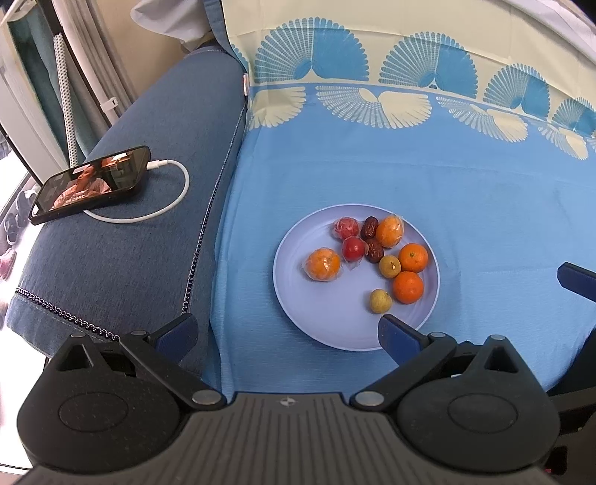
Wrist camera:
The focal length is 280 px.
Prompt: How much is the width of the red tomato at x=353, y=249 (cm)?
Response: Best guess: 2.9 cm.

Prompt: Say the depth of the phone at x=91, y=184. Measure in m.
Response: About 0.229 m from the camera.

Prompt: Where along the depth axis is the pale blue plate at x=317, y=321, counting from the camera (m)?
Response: Looks like 0.296 m.

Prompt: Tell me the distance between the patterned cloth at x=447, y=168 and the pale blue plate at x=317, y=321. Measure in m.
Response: It's about 0.353 m.

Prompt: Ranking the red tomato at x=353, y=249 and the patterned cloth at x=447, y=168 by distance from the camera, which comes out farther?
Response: The patterned cloth lies farther out.

